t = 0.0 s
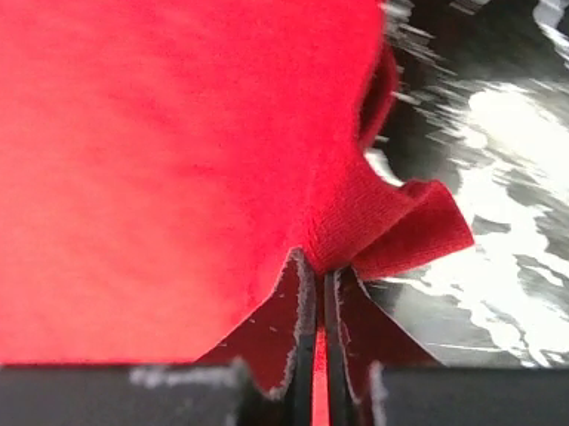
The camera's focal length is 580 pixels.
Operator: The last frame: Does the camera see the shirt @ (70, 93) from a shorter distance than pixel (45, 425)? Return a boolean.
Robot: false
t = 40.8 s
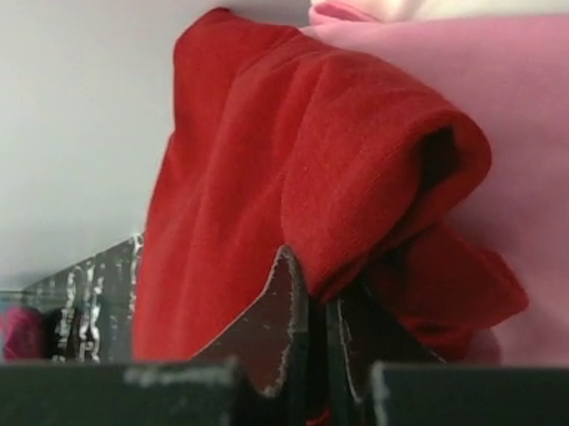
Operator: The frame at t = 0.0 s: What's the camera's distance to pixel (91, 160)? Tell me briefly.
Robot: Around 280 millimeters.
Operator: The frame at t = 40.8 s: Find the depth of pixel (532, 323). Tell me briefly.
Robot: Maybe 166 millimeters.
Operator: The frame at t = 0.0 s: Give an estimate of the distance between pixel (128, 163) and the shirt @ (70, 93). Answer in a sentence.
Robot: It comes to 39 millimeters.
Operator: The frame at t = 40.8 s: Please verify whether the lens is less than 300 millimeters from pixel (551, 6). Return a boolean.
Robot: true
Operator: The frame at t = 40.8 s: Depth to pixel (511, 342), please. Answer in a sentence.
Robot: It's roughly 169 millimeters from the lens.
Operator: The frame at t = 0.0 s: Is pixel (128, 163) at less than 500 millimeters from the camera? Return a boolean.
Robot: true
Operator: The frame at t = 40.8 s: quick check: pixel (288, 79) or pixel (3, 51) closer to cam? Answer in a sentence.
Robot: Pixel (288, 79) is the nearer one.
